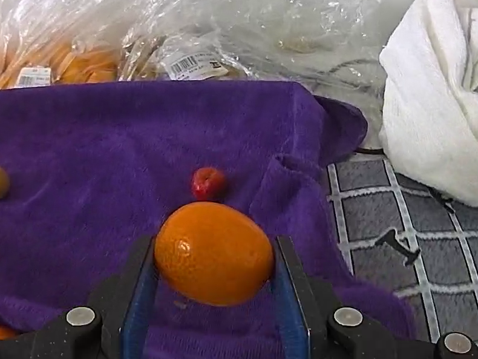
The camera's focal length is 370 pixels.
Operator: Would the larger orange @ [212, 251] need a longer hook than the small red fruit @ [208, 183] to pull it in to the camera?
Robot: no
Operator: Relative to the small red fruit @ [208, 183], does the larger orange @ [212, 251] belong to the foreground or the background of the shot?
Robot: the foreground
